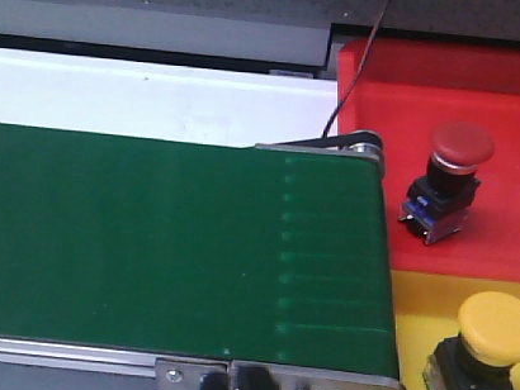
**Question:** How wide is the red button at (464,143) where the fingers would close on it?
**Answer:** 3.5 cm

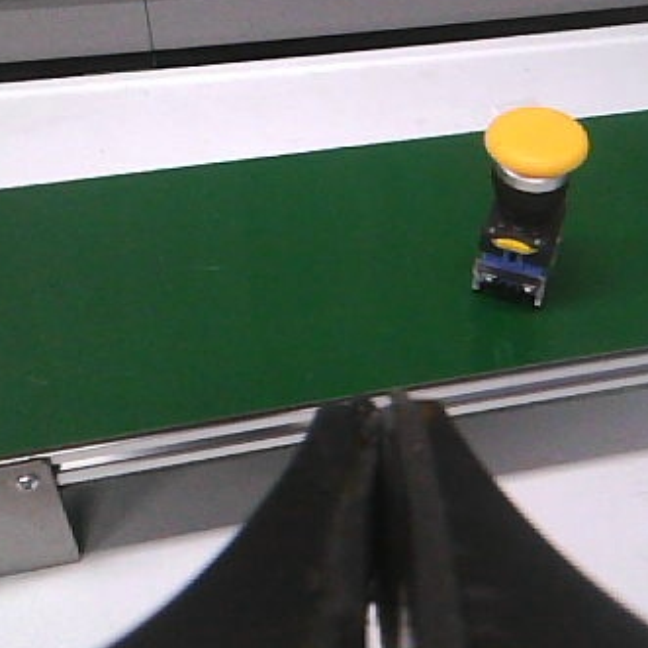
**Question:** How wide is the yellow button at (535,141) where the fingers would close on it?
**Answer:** 3.8 cm

